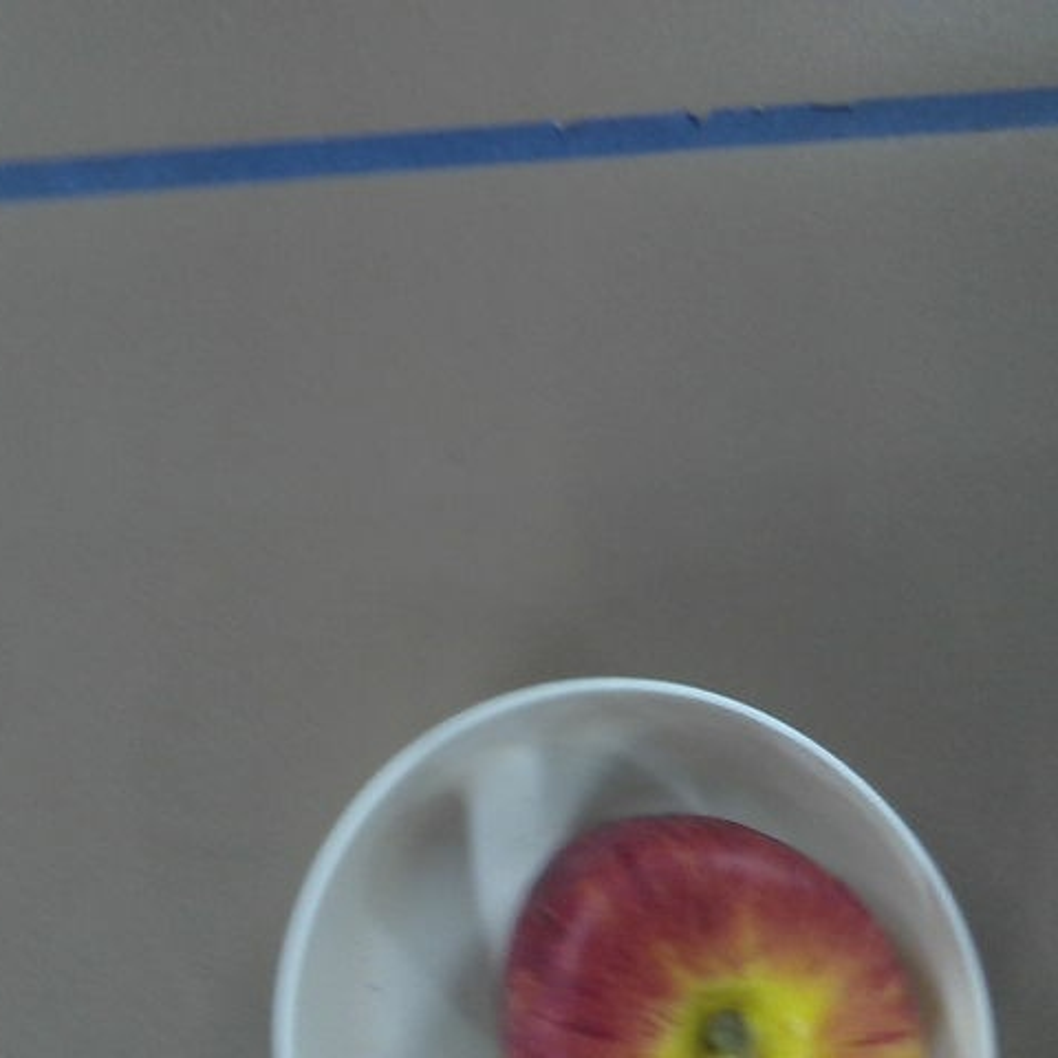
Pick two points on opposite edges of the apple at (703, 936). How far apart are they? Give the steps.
True size ~ 6.8 cm
Edge pixels: (512, 936), (884, 936)
Size in the image = 884 - 512 = 372 px
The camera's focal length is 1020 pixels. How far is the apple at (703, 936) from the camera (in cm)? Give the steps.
Depth = focal length * true size / size in the image = 1020 * 6.8 / 372 = 18.6 cm
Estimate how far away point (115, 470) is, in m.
0.23
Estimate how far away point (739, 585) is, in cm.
22.7
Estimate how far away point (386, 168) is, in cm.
24.1
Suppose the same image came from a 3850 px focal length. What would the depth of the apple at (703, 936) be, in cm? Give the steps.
Depth = focal length * true size / size in the image = 3850 * 6.8 / 372 = 70.4 cm
